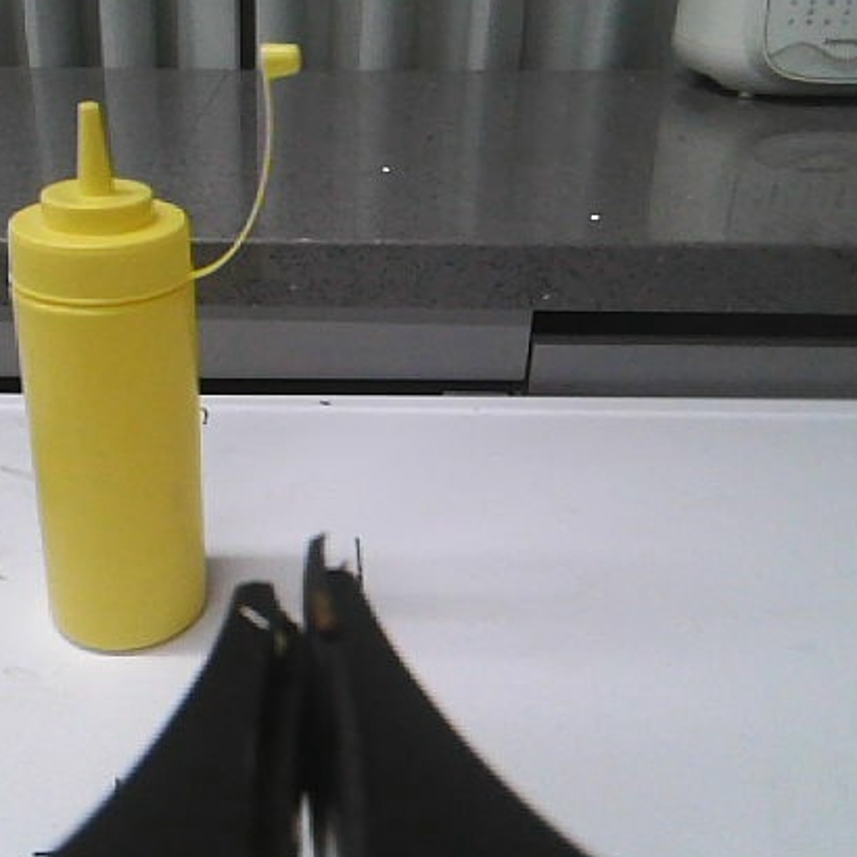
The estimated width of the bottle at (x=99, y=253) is 59 millimeters.
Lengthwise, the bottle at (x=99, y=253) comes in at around 200 millimeters.
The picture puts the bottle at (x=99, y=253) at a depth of 329 millimeters.
